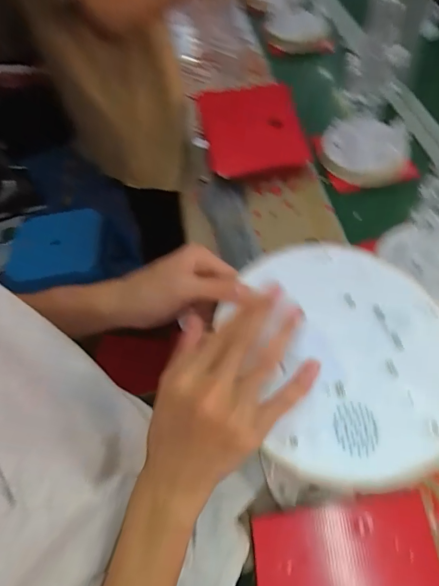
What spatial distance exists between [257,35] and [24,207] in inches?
58.00

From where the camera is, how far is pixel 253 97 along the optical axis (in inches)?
35.26

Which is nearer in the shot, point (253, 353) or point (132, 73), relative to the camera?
point (253, 353)

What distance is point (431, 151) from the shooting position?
0.982 metres

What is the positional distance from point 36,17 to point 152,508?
0.844m

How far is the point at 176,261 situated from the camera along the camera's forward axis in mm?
326

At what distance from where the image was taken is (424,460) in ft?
0.797

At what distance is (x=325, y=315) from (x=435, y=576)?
1.352 ft

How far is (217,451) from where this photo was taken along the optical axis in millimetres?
240

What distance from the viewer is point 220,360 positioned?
24.8 cm

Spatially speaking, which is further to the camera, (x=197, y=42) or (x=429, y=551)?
(x=197, y=42)

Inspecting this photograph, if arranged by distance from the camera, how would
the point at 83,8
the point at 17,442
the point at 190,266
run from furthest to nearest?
the point at 83,8 → the point at 190,266 → the point at 17,442

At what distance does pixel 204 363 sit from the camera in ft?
0.835

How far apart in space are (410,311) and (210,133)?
0.888 m

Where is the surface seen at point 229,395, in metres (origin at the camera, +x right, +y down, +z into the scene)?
(0.009, 0.065, 0.234)

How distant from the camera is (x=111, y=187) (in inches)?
77.21

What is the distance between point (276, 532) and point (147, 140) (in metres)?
0.888

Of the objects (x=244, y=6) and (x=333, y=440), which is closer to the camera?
(x=333, y=440)

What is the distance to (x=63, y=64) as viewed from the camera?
79.6cm

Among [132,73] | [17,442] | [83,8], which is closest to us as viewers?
[17,442]

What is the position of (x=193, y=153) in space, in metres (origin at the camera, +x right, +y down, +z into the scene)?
(-0.058, -0.384, 1.074)

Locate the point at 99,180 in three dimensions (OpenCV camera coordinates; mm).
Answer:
(-564, -555, 2006)

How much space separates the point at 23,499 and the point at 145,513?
85mm
